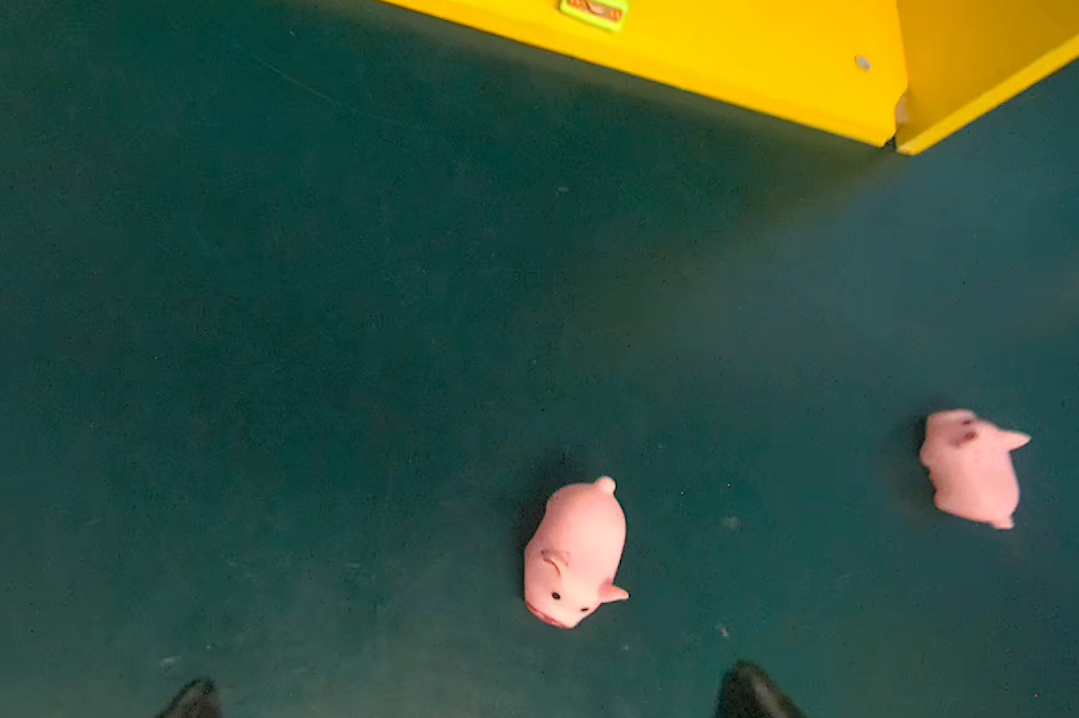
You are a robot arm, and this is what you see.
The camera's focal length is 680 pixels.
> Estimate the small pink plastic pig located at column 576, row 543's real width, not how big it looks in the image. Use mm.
34 mm
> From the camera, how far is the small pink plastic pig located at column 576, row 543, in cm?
23.1 cm
